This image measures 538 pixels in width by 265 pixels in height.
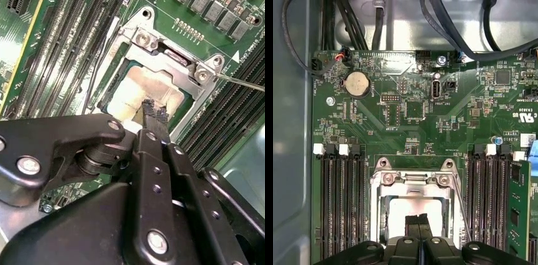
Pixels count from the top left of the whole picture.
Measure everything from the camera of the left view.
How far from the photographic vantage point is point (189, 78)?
0.170 metres

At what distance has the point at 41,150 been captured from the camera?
0.252 ft

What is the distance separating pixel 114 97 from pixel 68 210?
11.2 cm

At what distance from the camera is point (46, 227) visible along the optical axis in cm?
5.9

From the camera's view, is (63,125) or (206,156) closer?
(63,125)

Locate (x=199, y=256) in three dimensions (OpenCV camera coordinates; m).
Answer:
(0.020, 0.037, 0.073)

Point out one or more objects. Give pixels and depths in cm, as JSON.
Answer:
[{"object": "silver cover", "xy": [176, 56], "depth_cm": 16.2}]

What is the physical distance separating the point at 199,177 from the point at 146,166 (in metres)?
0.040

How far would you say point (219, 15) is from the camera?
15.2 cm

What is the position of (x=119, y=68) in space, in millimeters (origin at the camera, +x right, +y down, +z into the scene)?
(-8, -41, 164)

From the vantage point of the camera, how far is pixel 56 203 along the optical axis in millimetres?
213

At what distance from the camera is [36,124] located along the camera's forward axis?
86 mm

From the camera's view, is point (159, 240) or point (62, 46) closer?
point (159, 240)

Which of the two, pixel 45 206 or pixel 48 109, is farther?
pixel 45 206

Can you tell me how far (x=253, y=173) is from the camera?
18.4cm

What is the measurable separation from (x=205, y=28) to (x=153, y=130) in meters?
0.075

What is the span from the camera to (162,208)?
0.075 metres

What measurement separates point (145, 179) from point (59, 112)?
4.52 inches
